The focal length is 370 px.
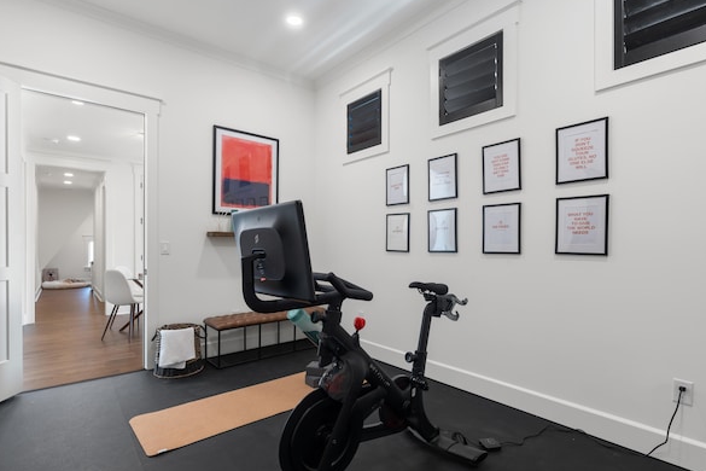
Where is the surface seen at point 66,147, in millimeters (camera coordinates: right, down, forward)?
(-4860, -1482, 6281)

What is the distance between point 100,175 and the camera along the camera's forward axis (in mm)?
7749

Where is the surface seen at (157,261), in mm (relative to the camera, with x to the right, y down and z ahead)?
(-1907, 256, 3589)

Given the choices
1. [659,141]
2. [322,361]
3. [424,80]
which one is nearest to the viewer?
[322,361]

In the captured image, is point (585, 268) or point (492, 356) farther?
point (492, 356)

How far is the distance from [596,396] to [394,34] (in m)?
3.50

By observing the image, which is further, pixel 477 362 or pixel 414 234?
pixel 414 234

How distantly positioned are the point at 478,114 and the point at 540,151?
61cm

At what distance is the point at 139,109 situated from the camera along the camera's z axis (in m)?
3.50

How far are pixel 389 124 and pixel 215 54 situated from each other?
6.64ft

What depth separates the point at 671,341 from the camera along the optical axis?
6.69 ft

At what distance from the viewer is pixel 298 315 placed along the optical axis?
2.64m

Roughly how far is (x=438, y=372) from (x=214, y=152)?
3142 millimetres

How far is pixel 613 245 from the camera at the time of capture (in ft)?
7.41

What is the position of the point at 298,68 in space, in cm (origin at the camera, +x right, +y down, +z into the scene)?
(-65, -199, 444)

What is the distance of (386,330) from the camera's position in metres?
3.78

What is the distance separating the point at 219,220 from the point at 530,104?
10.3ft

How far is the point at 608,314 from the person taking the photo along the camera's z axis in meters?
2.27

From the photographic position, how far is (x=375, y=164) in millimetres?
3942

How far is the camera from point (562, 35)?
250 cm

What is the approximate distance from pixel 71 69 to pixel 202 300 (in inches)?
92.8

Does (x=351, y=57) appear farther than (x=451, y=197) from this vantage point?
Yes

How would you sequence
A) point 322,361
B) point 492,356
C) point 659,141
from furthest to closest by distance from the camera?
point 492,356, point 659,141, point 322,361
